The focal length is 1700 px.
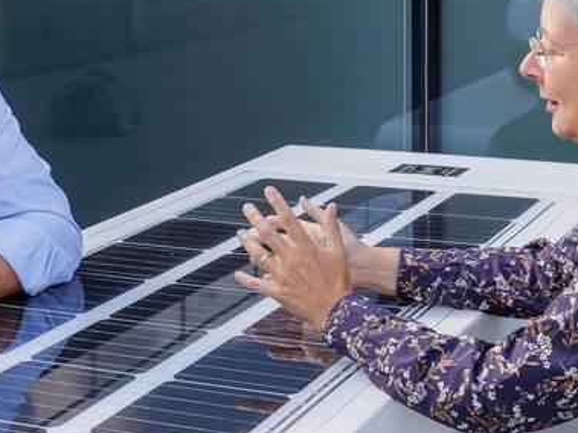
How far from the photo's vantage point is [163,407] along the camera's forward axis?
6.62ft

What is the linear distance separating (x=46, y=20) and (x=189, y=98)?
64 centimetres

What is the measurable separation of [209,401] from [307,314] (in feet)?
1.19

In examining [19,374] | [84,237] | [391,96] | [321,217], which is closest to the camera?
[19,374]

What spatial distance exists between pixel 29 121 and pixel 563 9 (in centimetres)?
458

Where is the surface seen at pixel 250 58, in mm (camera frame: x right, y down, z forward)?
(-142, -586, 6320)

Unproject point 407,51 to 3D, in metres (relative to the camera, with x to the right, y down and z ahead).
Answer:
(0.43, -0.60, 6.25)

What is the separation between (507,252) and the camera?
2.63m

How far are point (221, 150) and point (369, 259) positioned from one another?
12.5 ft

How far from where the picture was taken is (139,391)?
6.84ft

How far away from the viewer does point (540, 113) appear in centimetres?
619

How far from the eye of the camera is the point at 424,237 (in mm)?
2928

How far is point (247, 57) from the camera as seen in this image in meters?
6.32

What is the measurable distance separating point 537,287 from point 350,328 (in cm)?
45

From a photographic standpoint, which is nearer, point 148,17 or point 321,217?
point 321,217

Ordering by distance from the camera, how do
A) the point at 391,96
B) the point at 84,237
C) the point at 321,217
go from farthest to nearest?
1. the point at 391,96
2. the point at 84,237
3. the point at 321,217

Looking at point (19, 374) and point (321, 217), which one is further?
point (321, 217)

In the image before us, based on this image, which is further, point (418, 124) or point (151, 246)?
point (418, 124)

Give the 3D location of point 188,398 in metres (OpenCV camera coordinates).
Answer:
(-0.12, 0.22, 2.06)

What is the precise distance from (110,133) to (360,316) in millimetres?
4383

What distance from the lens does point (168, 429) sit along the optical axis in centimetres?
193

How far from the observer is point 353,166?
370cm

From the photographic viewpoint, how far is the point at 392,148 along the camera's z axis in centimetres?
635
